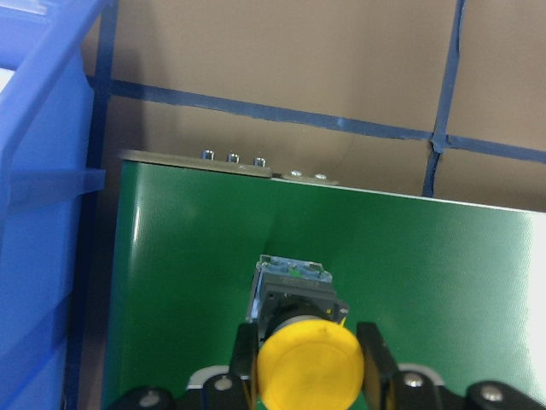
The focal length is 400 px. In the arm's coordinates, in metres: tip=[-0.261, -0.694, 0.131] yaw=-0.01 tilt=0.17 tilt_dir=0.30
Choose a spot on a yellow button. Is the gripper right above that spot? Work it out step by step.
Yellow button: pixel (310, 366)
Spot straight below the gripper: (306, 348)
Error right in the picture ≈ -0.006 m
Error up in the picture ≈ 0.008 m (as if seen from straight overhead; perspective puts the point's pixel below the landing spot)
Picture right, in the arm's axes = (cos(yaw), sin(yaw)) = (cos(-0.01), sin(-0.01)) = (1.000, -0.010)
Picture up, in the arm's axes = (-sin(yaw), cos(yaw)) = (0.010, 1.000)
Move = error right * picture right + error up * picture up = -0.006 * (1.000, -0.010) + 0.008 * (0.010, 1.000) = (-0.006, 0.008) m
Goal = tip + move = (-0.261, -0.694) + (-0.006, 0.008) = (-0.267, -0.686) m
Length of the move = sqrt((-0.006)^2 + 0.008^2) = 0.010 m
Lined up (within 0.02 m)? 0.010 < 0.02, so yes
